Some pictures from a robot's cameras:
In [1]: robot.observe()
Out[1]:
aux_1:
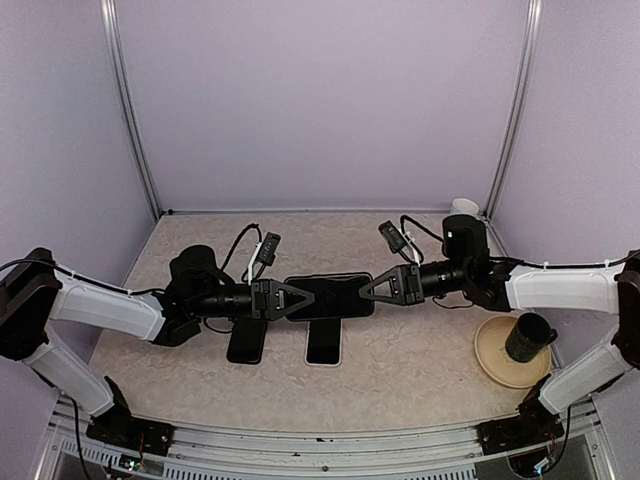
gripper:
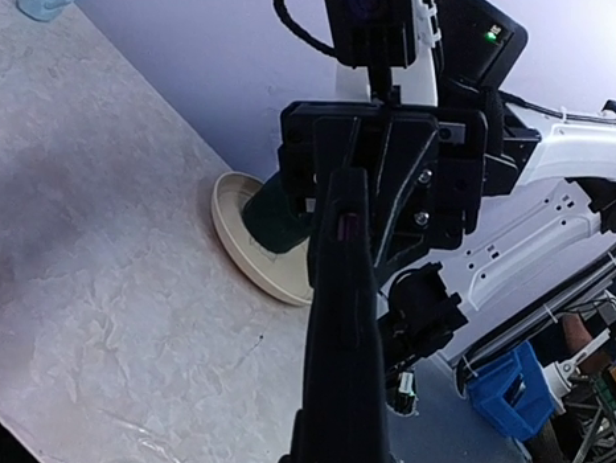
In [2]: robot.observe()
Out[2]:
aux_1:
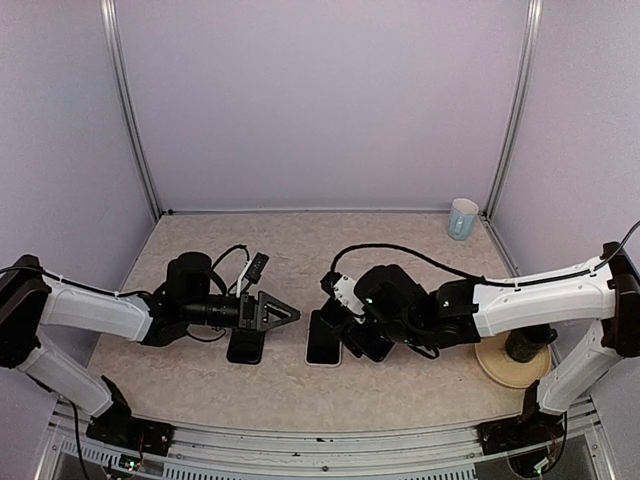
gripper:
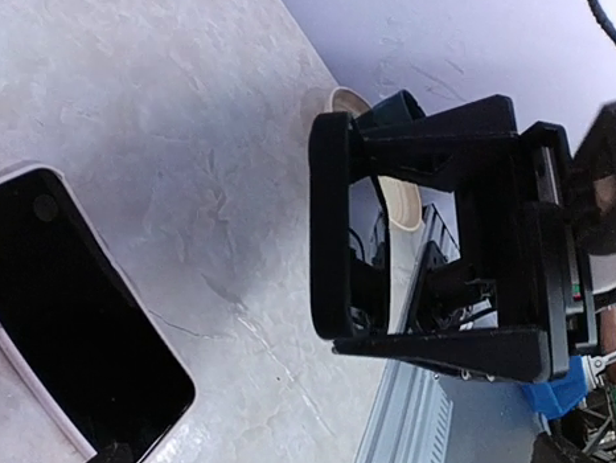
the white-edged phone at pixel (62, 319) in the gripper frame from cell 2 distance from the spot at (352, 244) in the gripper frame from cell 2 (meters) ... 0.14
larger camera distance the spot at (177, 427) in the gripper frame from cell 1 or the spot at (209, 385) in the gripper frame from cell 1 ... spot at (209, 385) in the gripper frame from cell 1
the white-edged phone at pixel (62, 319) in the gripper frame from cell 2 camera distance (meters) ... 0.19
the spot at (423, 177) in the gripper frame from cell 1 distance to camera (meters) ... 0.19
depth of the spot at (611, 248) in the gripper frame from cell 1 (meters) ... 0.69
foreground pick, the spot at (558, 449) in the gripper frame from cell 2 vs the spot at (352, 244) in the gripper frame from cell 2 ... spot at (558, 449) in the gripper frame from cell 2
